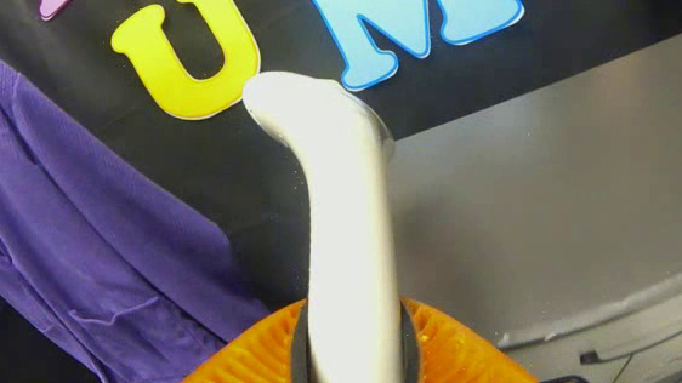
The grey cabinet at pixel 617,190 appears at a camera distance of 27 cm.
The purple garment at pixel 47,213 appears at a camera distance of 28 cm.
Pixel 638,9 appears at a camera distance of 52 cm.
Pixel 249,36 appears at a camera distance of 66 cm.
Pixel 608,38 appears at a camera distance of 56 cm.
